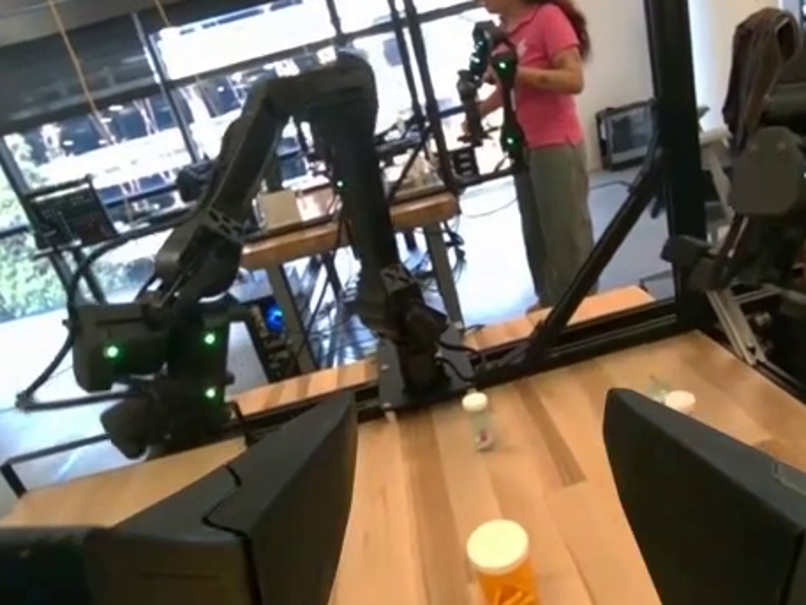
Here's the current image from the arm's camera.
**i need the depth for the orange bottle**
0.409 meters

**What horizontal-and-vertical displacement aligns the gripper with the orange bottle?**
right: 0.040 meters, down: 0.240 meters

